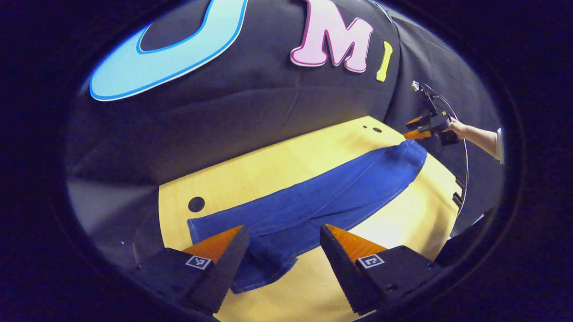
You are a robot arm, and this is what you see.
Operator: What distance is the cuffs at x=261, y=266 from the camera at? Give it in inches.
Robot: 9
Operator: Q: distance between the yellow wooden table at x=275, y=164 and the cuffs at x=261, y=266? Give it in inches.
Robot: 13
Operator: Give me the depth of the yellow wooden table at x=275, y=164. Give it in inches.
Robot: 18
Operator: How far back from the lens is point x=176, y=174? Give it in inches.
Robot: 14
Operator: Point x=331, y=78 — depth? Give it in inches.
Robot: 15
